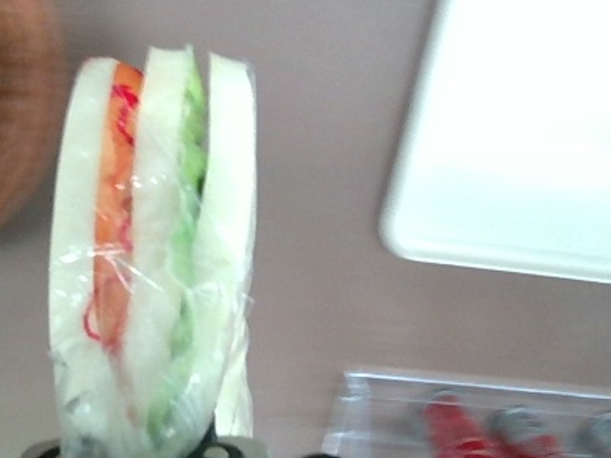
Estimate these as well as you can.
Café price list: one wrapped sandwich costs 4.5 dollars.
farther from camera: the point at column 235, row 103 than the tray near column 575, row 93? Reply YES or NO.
NO
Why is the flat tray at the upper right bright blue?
It's actually white.
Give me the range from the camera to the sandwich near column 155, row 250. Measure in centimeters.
11.6 cm
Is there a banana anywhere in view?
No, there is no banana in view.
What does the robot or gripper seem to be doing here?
Picking up or moving a wrapped sandwich.
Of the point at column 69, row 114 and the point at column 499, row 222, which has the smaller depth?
the point at column 69, row 114
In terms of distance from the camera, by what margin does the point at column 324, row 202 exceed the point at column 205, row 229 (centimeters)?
35.7 cm
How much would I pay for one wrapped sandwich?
One wrapped sandwich costs 4.5 dollars.
